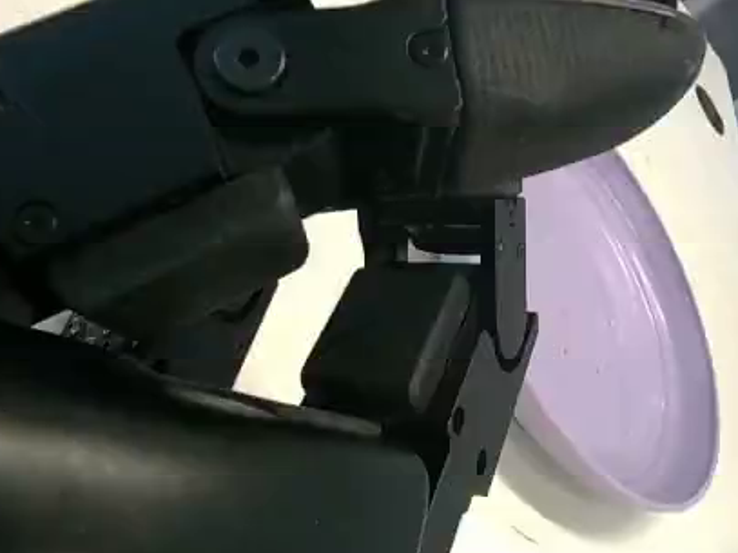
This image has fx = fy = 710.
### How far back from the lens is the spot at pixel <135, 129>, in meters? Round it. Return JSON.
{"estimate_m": 0.07}

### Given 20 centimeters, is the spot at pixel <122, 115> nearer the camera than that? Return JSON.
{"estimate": true}

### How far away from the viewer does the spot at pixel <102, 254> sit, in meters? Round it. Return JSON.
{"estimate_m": 0.07}

